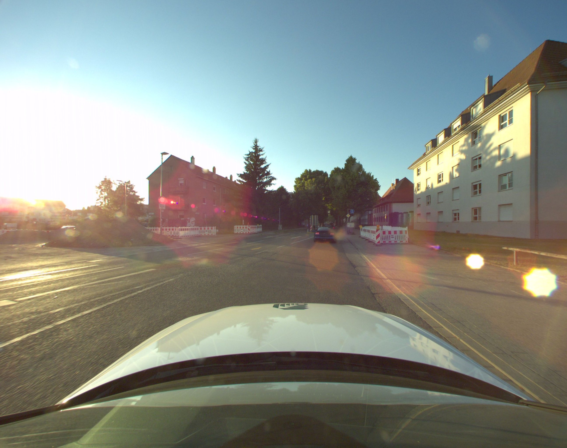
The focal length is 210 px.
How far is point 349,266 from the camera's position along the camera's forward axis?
800cm

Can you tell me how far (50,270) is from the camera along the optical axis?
7.15 metres

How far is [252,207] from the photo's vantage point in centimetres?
3910

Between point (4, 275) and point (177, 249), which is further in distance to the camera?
point (177, 249)

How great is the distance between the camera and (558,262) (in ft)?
24.7

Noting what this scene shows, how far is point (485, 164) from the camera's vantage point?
21.1 meters

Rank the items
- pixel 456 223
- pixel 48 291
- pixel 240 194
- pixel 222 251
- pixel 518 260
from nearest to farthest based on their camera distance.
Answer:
pixel 48 291 → pixel 518 260 → pixel 222 251 → pixel 456 223 → pixel 240 194

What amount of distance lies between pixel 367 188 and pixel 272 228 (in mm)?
19371

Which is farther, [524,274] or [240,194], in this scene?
[240,194]

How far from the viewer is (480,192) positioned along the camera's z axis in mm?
22138

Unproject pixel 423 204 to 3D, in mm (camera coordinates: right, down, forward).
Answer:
(22731, -2955, 35393)

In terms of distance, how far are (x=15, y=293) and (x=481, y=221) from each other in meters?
30.9

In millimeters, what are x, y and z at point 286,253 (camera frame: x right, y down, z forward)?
(-69, 1566, 10827)

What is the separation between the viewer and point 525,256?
8.70m

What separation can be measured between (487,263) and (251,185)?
40095 millimetres

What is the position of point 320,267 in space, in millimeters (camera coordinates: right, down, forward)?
(1180, 1591, 7577)

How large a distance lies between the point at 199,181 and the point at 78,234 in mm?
21846

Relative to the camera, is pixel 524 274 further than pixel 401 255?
No

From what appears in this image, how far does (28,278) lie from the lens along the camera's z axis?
19.8ft

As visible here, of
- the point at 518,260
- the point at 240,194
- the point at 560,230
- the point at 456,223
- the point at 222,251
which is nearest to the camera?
the point at 518,260

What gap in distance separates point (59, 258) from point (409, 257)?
646 inches

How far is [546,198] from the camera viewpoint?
52.7 ft

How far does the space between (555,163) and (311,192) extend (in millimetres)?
39338
